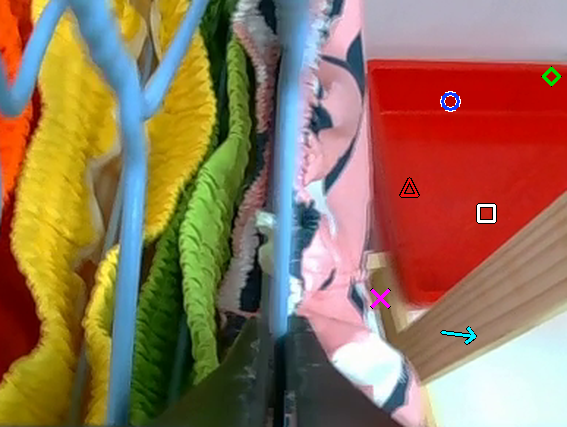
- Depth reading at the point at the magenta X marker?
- Roughly 57.5 cm.
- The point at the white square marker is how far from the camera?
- Maybe 64.9 cm.
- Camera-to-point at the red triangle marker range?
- Its depth is about 64.6 cm.
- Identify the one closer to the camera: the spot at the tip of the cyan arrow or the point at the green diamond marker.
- Should be the spot at the tip of the cyan arrow.
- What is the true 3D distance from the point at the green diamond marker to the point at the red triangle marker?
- It's about 23.6 cm.
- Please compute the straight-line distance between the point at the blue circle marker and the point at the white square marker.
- Around 14.8 cm, point to point.
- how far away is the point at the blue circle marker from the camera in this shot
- Its depth is about 70.3 cm.
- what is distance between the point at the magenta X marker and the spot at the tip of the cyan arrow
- Close to 20.4 cm.
